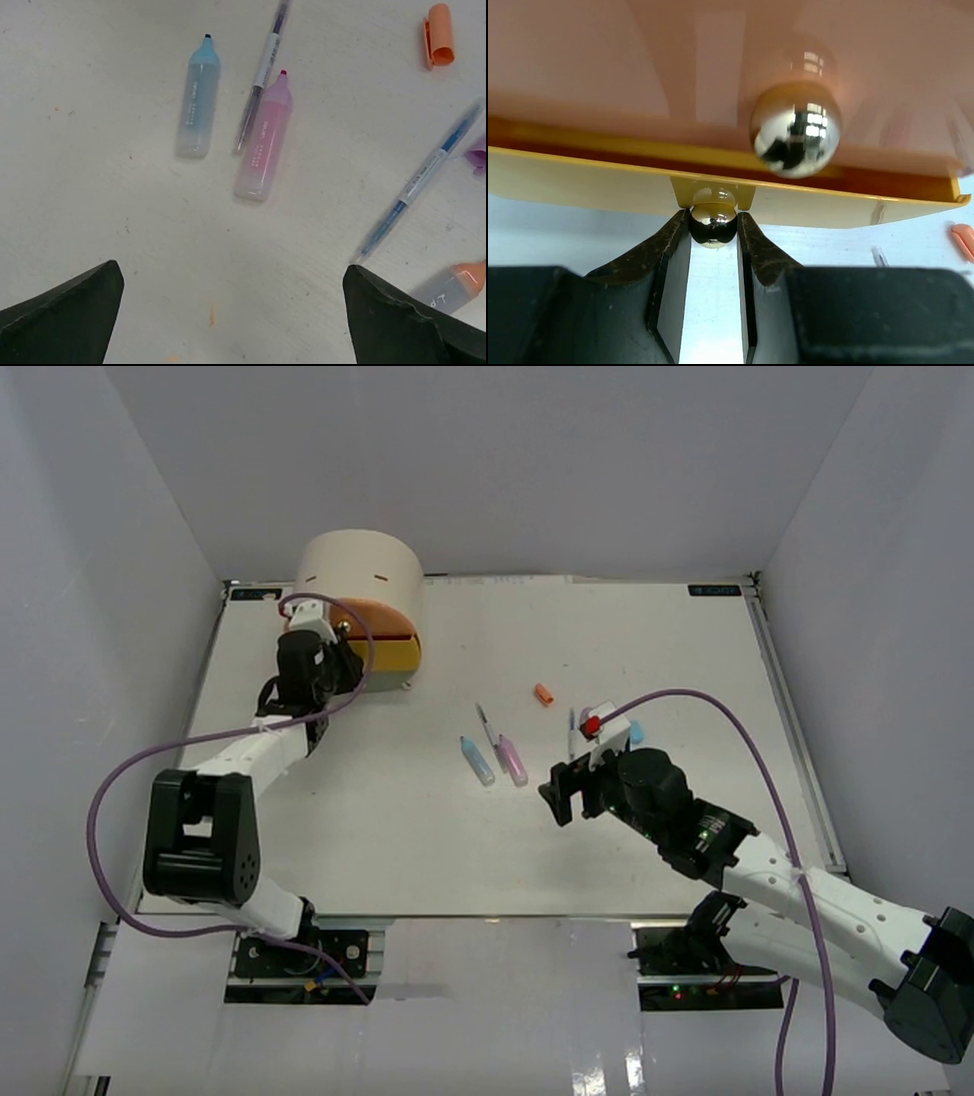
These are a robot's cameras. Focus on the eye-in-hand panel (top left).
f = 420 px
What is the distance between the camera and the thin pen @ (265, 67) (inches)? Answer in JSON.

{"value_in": 12.7}

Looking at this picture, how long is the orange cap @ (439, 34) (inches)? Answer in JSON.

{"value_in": 1.7}

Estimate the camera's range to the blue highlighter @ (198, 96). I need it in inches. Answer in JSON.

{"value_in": 12.4}

